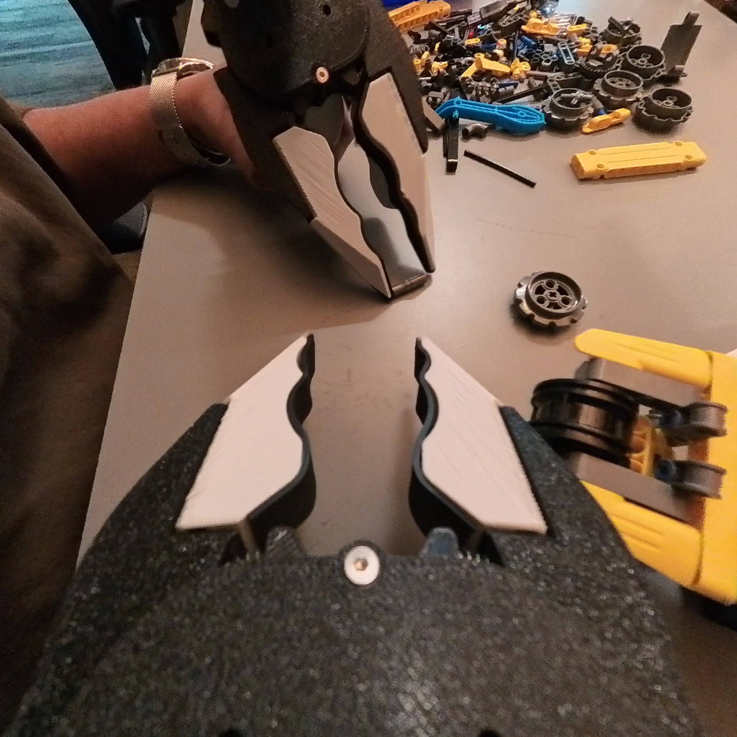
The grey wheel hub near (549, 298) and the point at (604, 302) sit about 4.1 centimetres from each other.
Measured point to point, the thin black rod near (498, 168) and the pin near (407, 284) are 13.8 centimetres apart.
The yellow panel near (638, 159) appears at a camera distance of 23.2 centimetres.
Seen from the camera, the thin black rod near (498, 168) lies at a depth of 24.5 centimetres.
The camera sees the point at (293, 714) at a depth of 3.8 centimetres.
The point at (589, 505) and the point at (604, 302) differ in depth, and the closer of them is the point at (589, 505).
